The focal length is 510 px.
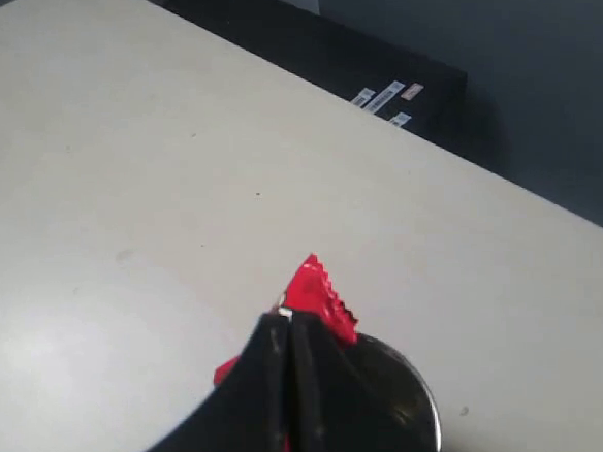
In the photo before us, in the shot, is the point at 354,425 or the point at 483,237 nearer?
the point at 354,425

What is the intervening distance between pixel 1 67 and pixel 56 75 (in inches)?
2.63

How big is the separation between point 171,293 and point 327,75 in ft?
1.654

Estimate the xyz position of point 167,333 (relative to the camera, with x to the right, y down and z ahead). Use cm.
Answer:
(-7.0, 5.7, 26.9)

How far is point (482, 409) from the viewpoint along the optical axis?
22.8 cm

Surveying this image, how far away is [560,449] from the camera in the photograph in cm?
21.4

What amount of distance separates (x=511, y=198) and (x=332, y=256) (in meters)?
0.110

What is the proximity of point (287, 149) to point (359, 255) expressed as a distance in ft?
0.341

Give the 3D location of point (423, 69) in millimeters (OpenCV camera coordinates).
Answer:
(164, -210, 685)

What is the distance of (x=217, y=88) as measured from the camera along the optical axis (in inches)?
16.05

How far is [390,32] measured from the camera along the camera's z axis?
0.730m

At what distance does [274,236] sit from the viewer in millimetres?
303

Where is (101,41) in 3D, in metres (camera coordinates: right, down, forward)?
(-0.189, -0.174, 0.479)

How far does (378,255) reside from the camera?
0.937 ft

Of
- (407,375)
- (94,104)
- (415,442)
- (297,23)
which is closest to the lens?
(415,442)

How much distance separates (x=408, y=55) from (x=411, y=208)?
1.550 ft

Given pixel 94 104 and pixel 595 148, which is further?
pixel 595 148

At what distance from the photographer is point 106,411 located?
24.6 cm

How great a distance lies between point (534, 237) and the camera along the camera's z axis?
28.0 centimetres

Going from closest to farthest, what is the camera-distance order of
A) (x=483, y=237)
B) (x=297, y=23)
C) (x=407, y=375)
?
(x=407, y=375) → (x=483, y=237) → (x=297, y=23)

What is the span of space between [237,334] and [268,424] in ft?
0.641

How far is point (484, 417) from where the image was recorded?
22.5 cm

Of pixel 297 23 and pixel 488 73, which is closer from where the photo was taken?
pixel 488 73
